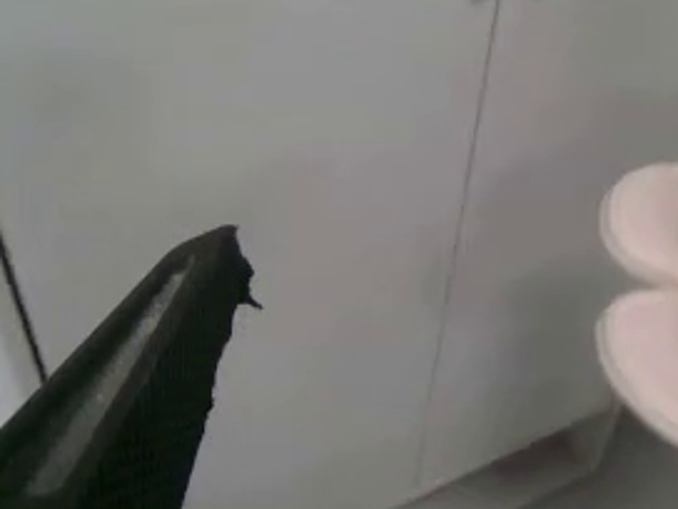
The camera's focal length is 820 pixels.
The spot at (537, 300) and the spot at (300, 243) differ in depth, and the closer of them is the spot at (300, 243).
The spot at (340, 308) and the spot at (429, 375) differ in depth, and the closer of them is the spot at (340, 308).
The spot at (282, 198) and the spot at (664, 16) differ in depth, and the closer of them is the spot at (282, 198).
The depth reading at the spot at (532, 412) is 47.8 cm.
